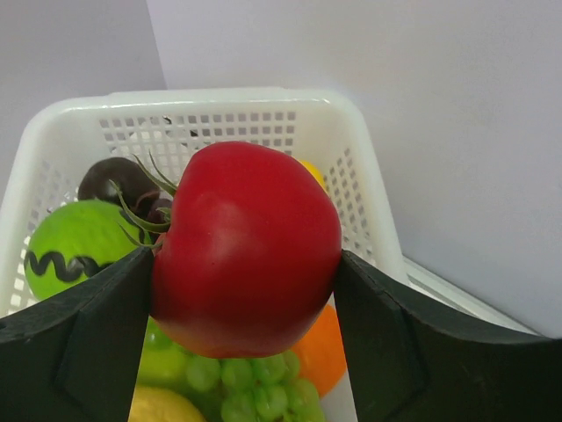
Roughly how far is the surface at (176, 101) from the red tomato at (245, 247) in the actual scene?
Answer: about 8.9 in
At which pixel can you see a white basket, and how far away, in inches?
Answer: (198, 100), 11.9 in
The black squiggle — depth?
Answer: about 8.4 in
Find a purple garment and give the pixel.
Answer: There isn't a purple garment in this view.
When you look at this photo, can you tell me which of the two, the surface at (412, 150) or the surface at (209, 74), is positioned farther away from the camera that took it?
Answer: the surface at (209, 74)
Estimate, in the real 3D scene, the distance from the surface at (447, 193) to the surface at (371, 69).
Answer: about 4.8 in
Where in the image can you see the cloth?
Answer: This photo doesn't show any cloth.
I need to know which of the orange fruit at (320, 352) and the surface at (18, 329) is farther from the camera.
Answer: the orange fruit at (320, 352)
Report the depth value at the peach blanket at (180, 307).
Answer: I don't see any peach blanket in this image.
